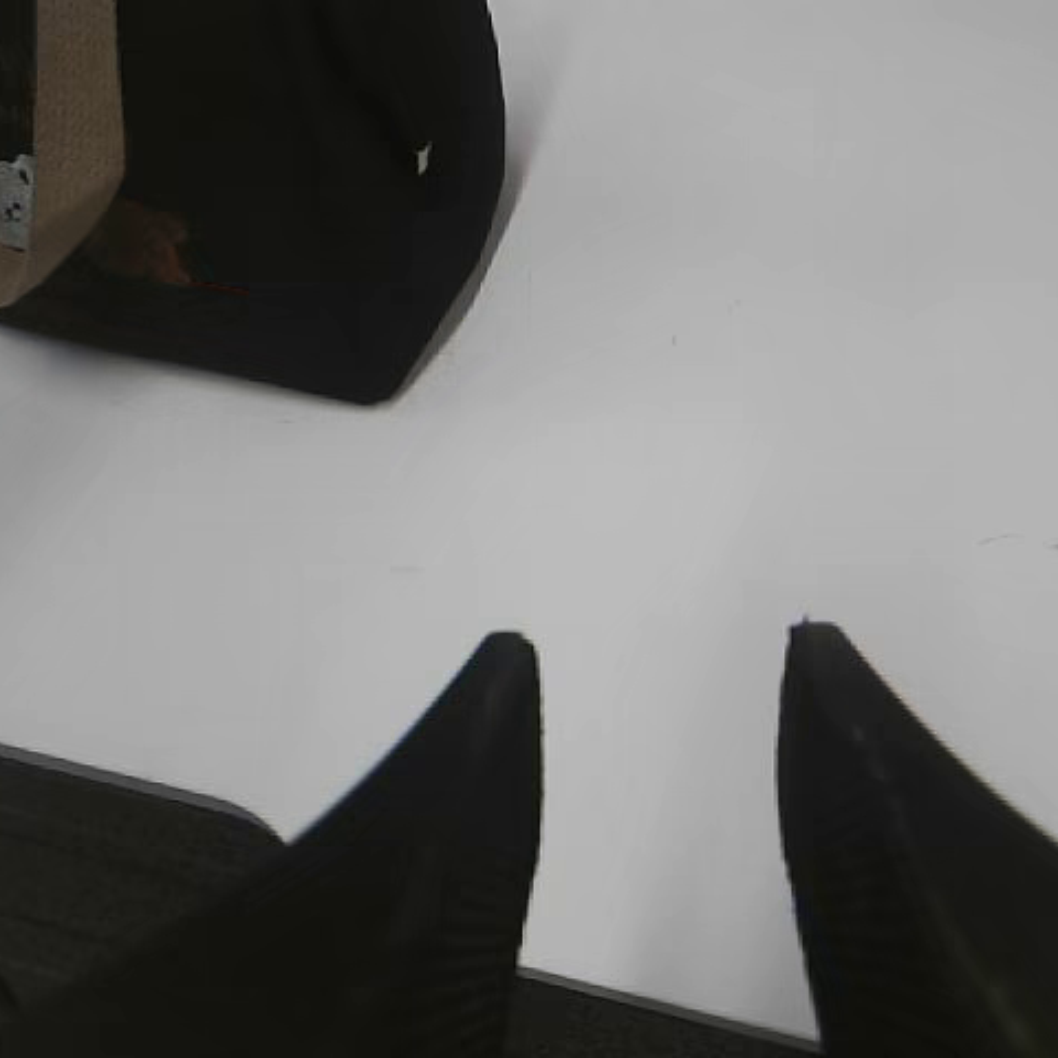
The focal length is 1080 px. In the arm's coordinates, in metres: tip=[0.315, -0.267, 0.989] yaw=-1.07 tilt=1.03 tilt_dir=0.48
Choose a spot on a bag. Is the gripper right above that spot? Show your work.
Bag: at (247, 188)
Where the gripper would land: (634, 1023)
Error right in the picture ≈ -0.127 m
Error up in the picture ≈ 0.236 m
Picture right, in the arm's axes = (cos(yaw), sin(yaw)) = (cos(-1.07), sin(-1.07)) = (0.480, -0.877)
Picture up, in the arm's axes = (-sin(yaw), cos(yaw)) = (0.877, 0.480)
Move = error right × picture right + error up × picture up = -0.127 × (0.480, -0.877) + 0.236 × (0.877, 0.480) = (0.146, 0.225) m
New position = tip + move = (0.315, -0.267) + (0.146, 0.225) = (0.461, -0.042) m
Distance to move = √(0.146² + 0.225²) = 0.268 m
Lined up (within 0.02 m)? 0.268 ≥ 0.02, so no
